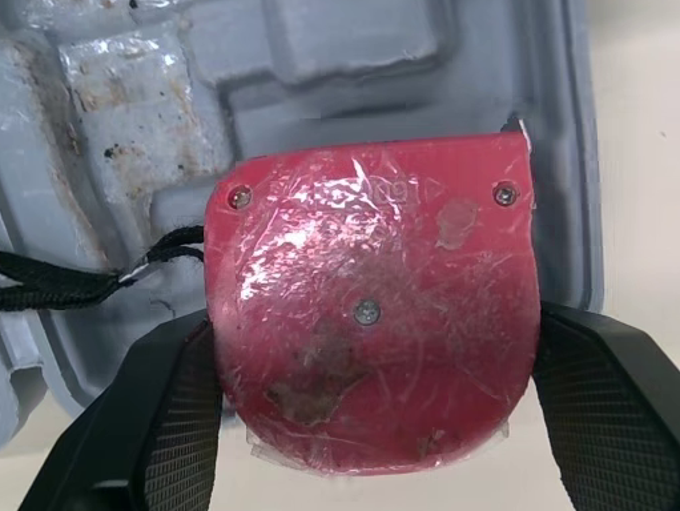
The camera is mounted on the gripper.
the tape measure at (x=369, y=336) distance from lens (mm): 87
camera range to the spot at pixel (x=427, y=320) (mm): 87
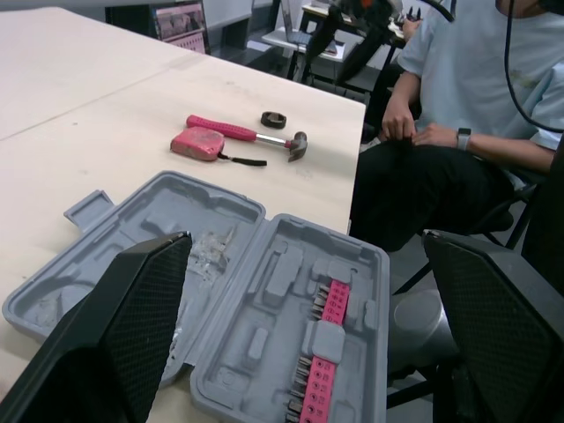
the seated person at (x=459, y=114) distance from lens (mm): 935
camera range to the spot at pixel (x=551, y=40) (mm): 819
